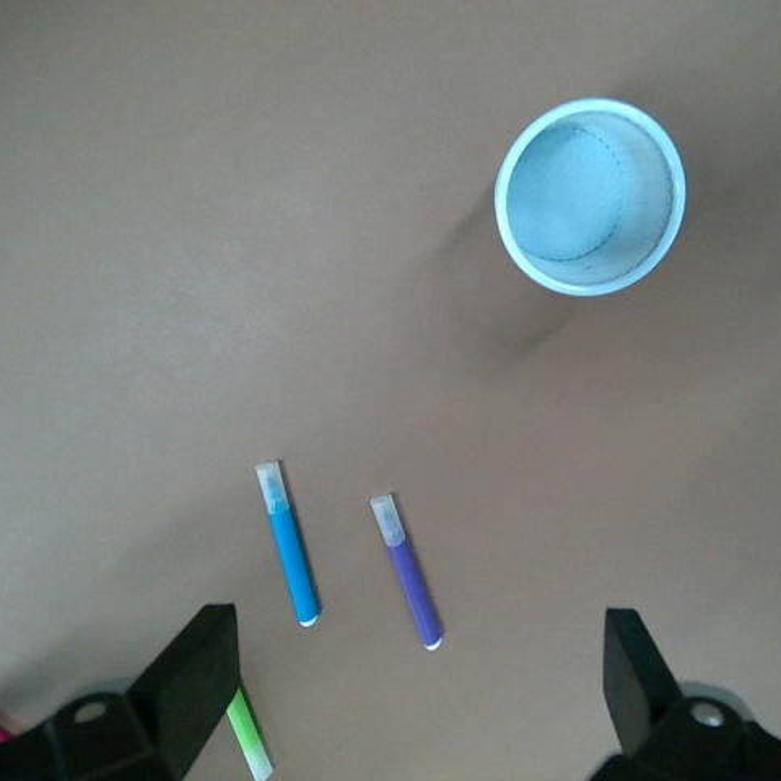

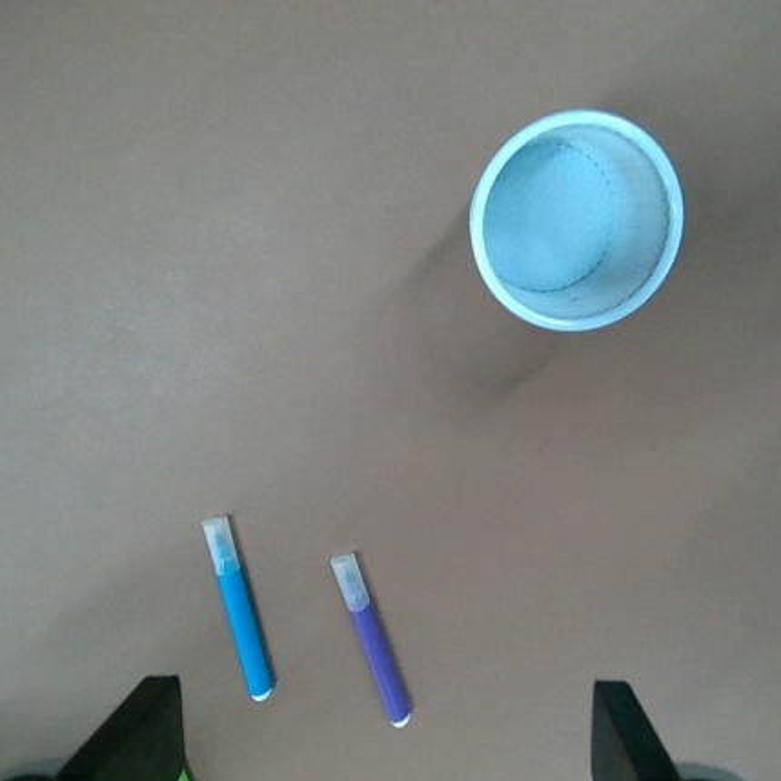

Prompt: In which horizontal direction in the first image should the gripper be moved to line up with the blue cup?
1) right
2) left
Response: 1) right

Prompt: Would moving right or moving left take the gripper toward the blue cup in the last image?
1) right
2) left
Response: 1) right

